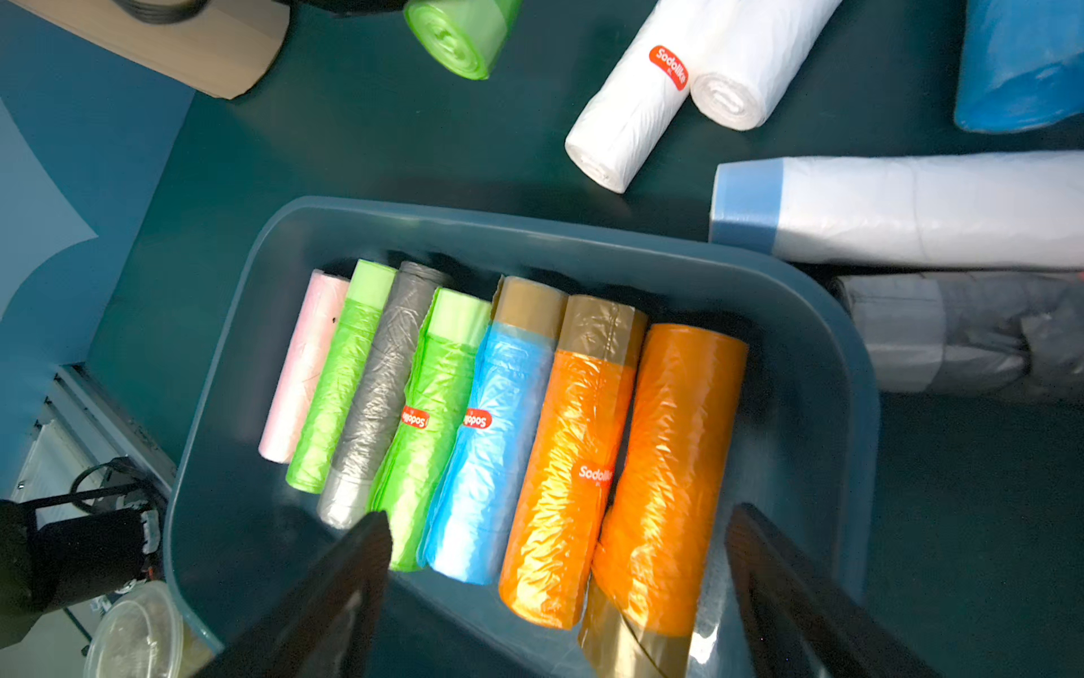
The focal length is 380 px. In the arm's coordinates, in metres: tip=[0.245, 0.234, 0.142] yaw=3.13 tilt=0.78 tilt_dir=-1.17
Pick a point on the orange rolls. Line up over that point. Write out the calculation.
Orange rolls: pixel (669, 458)
Where the gripper would land: (626, 486)
Error right in the picture ≈ 0.021 m
Error up in the picture ≈ 0.013 m
Picture right, in the arm's axes = (cos(yaw), sin(yaw)) = (cos(3.13), sin(3.13)) = (-1.000, 0.012)
Picture up, in the arm's axes = (-sin(yaw), cos(yaw)) = (-0.012, -1.000)
Move = error right × picture right + error up × picture up = 0.021 × (-1.000, 0.012) + 0.013 × (-0.012, -1.000) = (-0.021, -0.013) m
Goal = tip + move = (0.245, 0.234) + (-0.021, -0.013) = (0.224, 0.221) m
Distance to move = √((-0.021)² + (-0.013)²) = 0.025 m
Lined up to begin with (within 0.02 m)? 0.025 ≥ 0.02, so no
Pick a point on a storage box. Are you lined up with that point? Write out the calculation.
Storage box: pixel (849, 365)
Where the gripper would land: (626, 486)
Error right in the picture ≈ 0.082 m
Error up in the picture ≈ 0.045 m
Picture right, in the arm's axes = (cos(yaw), sin(yaw)) = (cos(3.13), sin(3.13)) = (-1.000, 0.012)
Picture up, in the arm's axes = (-sin(yaw), cos(yaw)) = (-0.012, -1.000)
Move = error right × picture right + error up × picture up = 0.082 × (-1.000, 0.012) + 0.045 × (-0.012, -1.000) = (-0.083, -0.044) m
Goal = tip + move = (0.245, 0.234) + (-0.083, -0.044) = (0.162, 0.190) m
Distance to move = √((-0.083)² + (-0.044)²) = 0.094 m
Lined up (within 0.02 m)? 0.094 ≥ 0.02, so no
